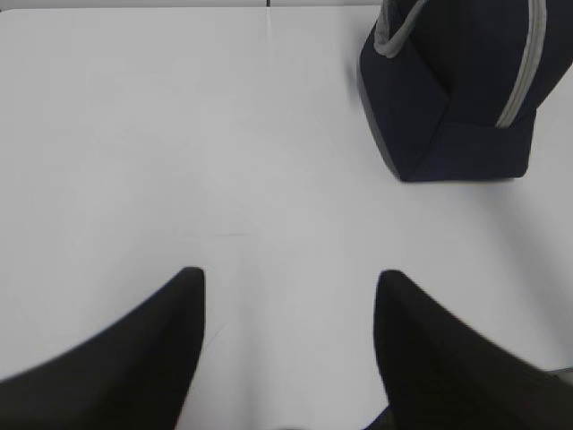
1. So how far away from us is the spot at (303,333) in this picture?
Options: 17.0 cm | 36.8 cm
36.8 cm
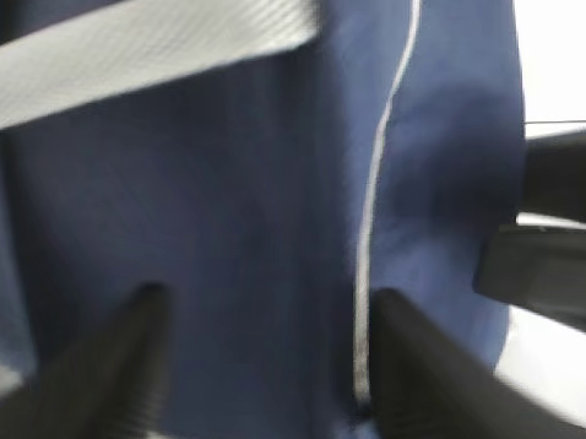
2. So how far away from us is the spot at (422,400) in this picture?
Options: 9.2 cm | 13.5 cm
9.2 cm
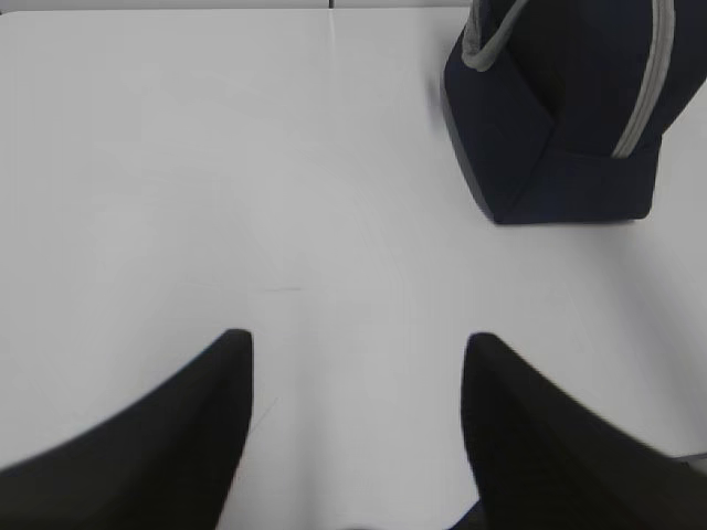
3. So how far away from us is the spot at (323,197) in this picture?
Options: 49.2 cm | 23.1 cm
49.2 cm
